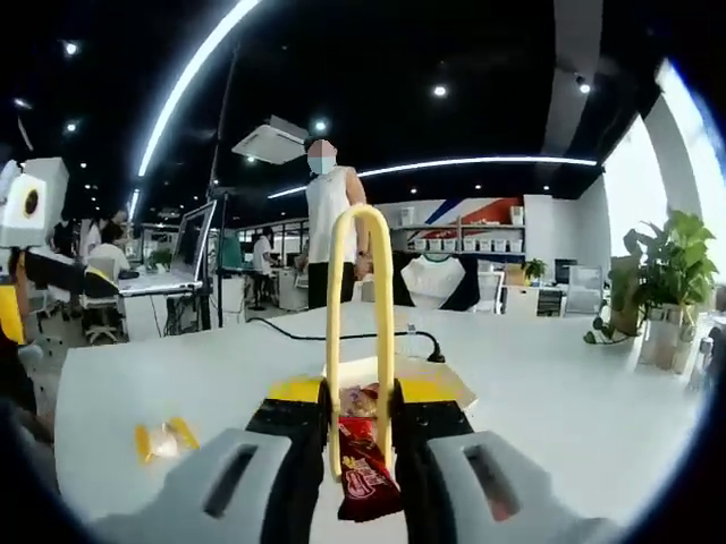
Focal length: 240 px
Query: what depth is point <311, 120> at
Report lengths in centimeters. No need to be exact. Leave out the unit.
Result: 277
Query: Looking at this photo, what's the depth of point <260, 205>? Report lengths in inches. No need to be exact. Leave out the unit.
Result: 70
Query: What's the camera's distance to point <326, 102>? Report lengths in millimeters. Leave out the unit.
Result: 2402
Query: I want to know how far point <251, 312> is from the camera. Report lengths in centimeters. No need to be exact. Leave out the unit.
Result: 385
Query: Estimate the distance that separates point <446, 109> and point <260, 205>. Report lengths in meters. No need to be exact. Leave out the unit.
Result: 2.48
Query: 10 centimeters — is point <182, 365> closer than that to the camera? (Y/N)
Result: N
